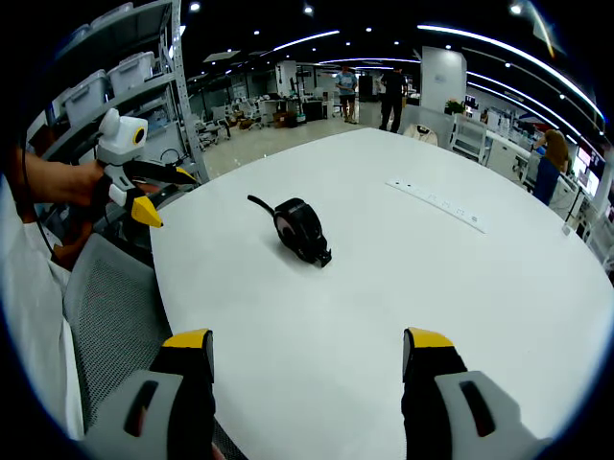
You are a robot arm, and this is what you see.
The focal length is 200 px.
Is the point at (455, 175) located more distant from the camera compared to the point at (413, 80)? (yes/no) no
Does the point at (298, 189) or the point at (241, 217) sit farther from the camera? the point at (298, 189)
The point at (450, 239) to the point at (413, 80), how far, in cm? approx. 601.2 cm
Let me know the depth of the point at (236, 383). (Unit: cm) approx. 18.7 cm
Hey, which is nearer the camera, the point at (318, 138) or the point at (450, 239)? the point at (450, 239)
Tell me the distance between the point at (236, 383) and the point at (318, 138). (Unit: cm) approx. 364.1 cm
